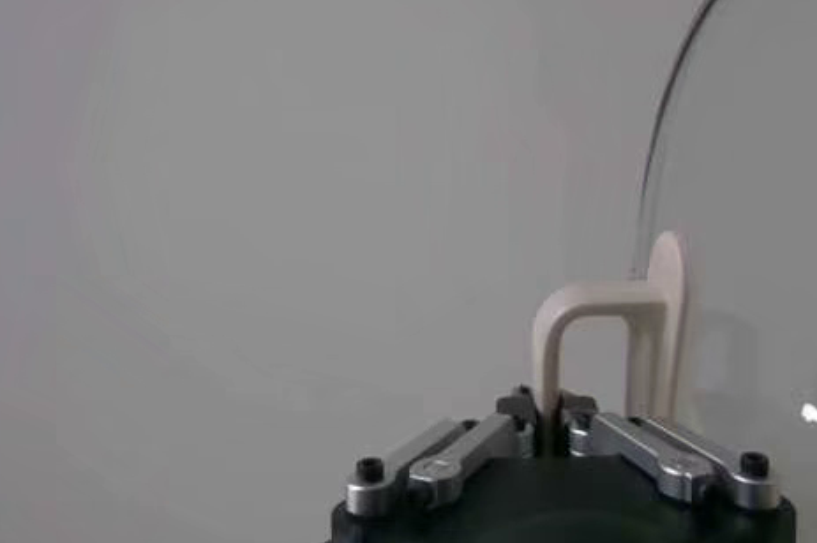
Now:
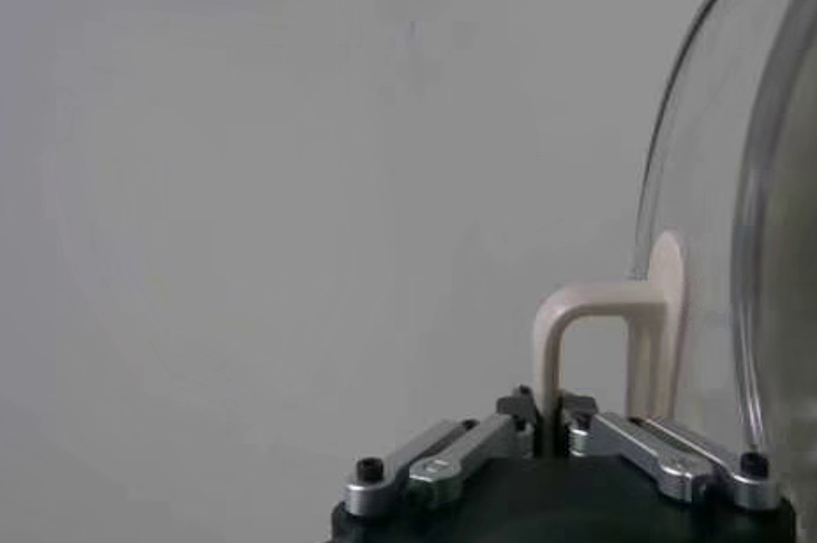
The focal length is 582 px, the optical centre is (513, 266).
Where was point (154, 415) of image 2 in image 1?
[276, 112]
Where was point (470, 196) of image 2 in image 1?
out of view
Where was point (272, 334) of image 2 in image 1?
[365, 13]
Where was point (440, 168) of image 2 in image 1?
out of view
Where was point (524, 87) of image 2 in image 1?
out of view
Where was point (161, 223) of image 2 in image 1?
out of view
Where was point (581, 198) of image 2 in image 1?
out of view
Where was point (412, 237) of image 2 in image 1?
out of view
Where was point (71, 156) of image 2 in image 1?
out of view
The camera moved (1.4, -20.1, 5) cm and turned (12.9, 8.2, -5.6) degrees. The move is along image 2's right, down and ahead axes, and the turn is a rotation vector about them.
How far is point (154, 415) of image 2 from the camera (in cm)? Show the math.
Same point in image 1: (276, 112)
Lens distortion: small
Without the rotation = (276, 112) rotated by (-12.9, -8.2, 5.6) degrees = (195, 214)
Shift in y = 214 - 415 = -201 px
Pixels from centre = 214 - 266 = -52 px
Depth = (focal length × move down - pixels from centre × move ahead) / shift = (582 × (-20.1) - (-52) × 5) / (-201) = (-11698.2 - (-260)) / (-201) = -11438.2 / (-201) = 56.9 cm
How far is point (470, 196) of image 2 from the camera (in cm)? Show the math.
Same point in image 1: out of view, so can't triangulate
Depth ≈ 52.2 cm
